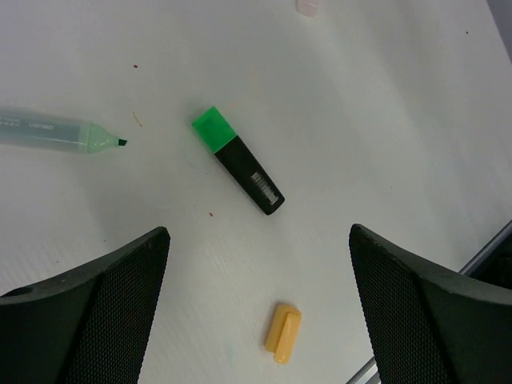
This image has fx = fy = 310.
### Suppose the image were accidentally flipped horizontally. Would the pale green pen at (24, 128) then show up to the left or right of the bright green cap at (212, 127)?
Right.

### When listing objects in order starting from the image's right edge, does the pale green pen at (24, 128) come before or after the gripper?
After.

